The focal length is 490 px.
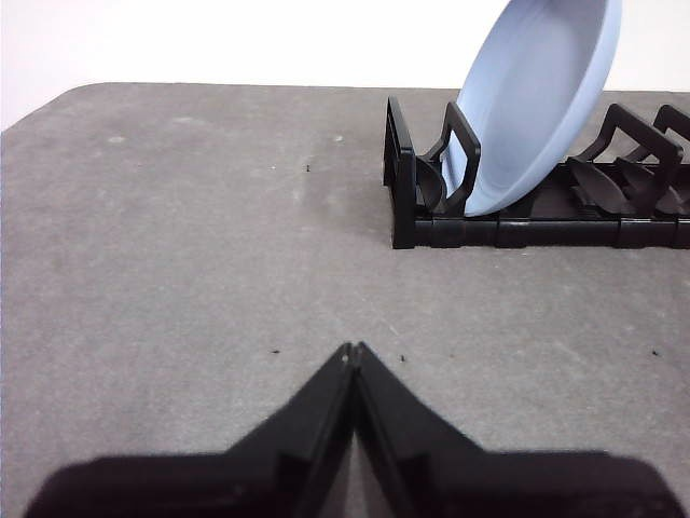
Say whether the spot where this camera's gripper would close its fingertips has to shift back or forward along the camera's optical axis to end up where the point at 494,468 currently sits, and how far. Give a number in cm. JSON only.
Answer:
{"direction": "back", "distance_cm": 6.9}

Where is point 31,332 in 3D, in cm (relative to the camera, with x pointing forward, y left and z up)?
(29.2, 19.1, -4.3)

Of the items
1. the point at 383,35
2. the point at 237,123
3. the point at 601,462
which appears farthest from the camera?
the point at 383,35

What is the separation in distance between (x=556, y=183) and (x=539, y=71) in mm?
114

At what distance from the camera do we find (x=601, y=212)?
1.294 ft

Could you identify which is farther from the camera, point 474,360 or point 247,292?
point 247,292

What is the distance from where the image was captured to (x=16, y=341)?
28.7 centimetres

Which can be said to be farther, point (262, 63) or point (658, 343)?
point (262, 63)

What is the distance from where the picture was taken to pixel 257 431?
3.36 inches

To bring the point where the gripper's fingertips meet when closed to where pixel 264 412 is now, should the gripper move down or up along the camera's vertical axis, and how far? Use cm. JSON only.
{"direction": "down", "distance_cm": 4.8}

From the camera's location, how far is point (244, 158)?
496mm

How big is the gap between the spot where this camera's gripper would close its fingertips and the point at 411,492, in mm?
62

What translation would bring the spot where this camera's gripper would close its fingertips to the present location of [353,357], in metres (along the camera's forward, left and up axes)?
(-0.004, 0.001, 0.006)

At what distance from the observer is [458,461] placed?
0.056 m

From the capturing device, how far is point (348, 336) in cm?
29.4

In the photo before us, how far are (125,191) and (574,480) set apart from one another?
452mm

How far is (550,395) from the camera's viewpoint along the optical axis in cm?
26.1

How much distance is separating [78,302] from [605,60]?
345 mm

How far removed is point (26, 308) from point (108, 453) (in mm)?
136

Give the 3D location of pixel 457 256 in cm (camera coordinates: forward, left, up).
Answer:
(36.4, -7.8, 0.3)

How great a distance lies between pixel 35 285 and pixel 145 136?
258 mm

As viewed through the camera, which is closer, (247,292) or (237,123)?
(247,292)

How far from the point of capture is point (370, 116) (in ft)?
1.984

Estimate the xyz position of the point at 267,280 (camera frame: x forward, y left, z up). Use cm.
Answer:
(33.7, 5.9, -1.4)

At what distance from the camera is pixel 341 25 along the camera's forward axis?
66.0cm

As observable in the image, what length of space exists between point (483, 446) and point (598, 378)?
0.279 feet

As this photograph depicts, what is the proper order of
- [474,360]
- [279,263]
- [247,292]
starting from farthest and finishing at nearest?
[279,263], [247,292], [474,360]
